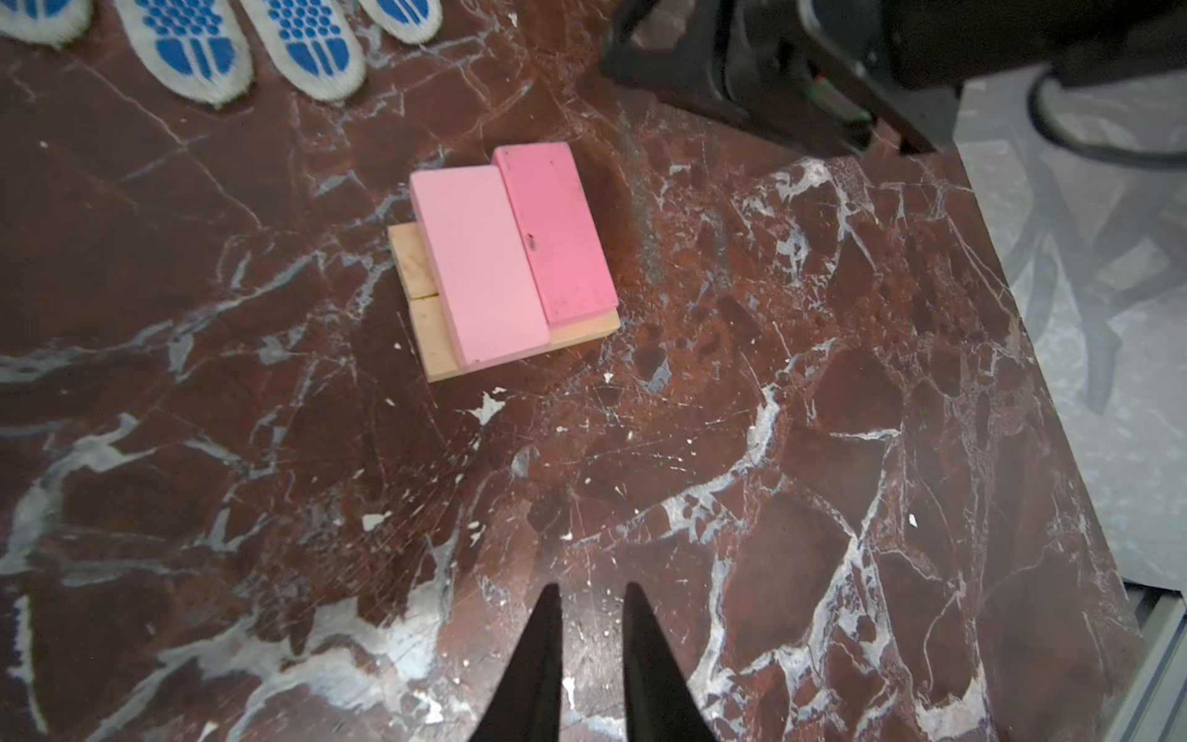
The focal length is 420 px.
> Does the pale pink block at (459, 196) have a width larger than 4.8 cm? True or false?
False
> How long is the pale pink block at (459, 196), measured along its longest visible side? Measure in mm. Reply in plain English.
Physically, the pale pink block at (459, 196) is about 61 mm in length.
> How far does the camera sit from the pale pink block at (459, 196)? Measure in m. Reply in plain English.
The range from the camera to the pale pink block at (459, 196) is 0.136 m.
